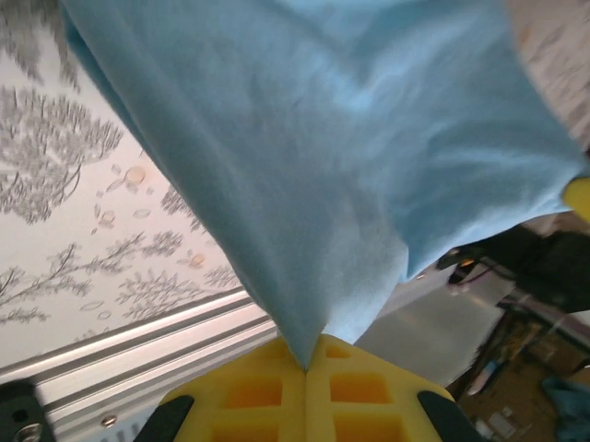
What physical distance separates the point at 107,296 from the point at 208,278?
6.3 centimetres

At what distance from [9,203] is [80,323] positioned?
3.29 inches

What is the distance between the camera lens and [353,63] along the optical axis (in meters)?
0.189

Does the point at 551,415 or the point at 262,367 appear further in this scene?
the point at 551,415

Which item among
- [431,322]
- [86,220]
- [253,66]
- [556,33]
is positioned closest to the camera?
[253,66]

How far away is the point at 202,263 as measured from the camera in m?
0.236

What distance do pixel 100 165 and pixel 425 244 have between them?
0.547ft

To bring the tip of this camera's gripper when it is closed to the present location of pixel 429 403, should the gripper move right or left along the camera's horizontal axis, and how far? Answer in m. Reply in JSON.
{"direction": "right", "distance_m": 0.020}

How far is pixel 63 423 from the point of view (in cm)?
23.6

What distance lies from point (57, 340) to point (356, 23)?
0.241m

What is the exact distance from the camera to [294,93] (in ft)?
0.557

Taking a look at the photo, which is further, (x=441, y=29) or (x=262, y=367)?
(x=441, y=29)

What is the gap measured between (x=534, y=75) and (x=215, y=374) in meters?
0.432

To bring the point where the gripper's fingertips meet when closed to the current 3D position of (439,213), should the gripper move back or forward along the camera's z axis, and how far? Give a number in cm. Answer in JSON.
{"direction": "forward", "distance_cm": 10.2}

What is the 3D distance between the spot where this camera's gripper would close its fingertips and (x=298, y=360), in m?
0.017

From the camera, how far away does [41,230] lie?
169 mm

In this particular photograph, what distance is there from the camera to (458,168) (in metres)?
0.207

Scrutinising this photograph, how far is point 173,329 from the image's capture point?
0.822 feet

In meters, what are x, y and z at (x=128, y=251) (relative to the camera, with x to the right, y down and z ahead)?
(-0.095, 0.017, 0.201)

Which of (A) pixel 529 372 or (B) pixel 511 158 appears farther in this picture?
(A) pixel 529 372

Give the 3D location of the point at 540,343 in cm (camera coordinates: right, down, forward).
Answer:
(104.1, 52.2, 152.5)

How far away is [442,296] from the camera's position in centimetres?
53.4

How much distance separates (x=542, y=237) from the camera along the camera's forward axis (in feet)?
1.433

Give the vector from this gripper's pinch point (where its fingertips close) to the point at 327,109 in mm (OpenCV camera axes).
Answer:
(13, -91, 86)

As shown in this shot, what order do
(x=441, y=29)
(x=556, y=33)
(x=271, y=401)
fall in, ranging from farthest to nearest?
(x=556, y=33) → (x=441, y=29) → (x=271, y=401)

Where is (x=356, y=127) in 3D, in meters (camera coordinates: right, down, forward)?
(0.031, -0.050, 0.190)

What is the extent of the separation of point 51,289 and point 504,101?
280 mm
